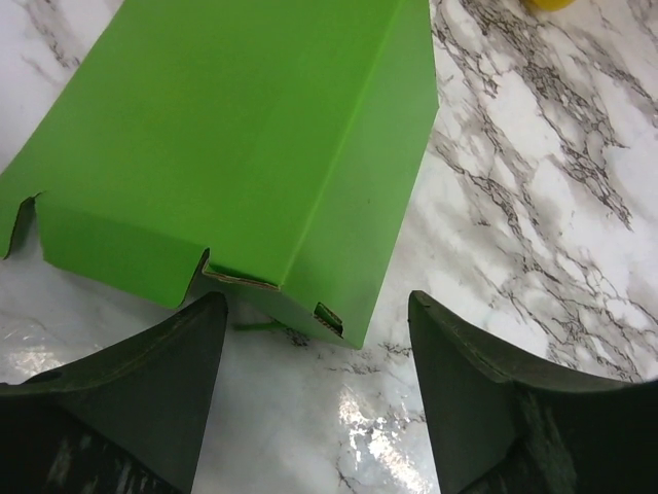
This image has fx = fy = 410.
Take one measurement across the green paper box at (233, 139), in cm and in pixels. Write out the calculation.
True size ≈ 14.9 cm
Edges: (58, 101), (414, 179)
Apparent size = sqrt((414 - 58)^2 + (179 - 101)^2) = 364 px
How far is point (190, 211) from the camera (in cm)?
11.6
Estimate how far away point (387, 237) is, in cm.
17.4
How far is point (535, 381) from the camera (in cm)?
6.8
